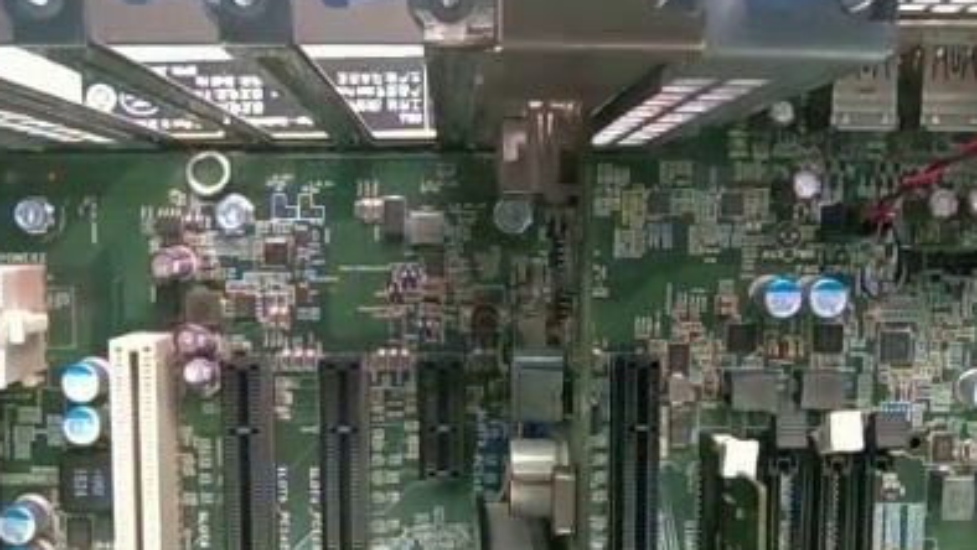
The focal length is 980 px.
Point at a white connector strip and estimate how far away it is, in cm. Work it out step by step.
Position in the image: (145, 437)
Edge pixels: (115, 536), (177, 535)
Apparent size = sqrt((177 - 115)^2 + (536 - 535)^2) = 62 px
Physical size: about 1.2 cm
Distance from the camera = focal length * physical size / apparent size = 980 * 1.2 / 62 = 19.0 cm
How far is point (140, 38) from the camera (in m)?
0.099
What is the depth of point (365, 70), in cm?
12.2
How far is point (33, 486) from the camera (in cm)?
20.7
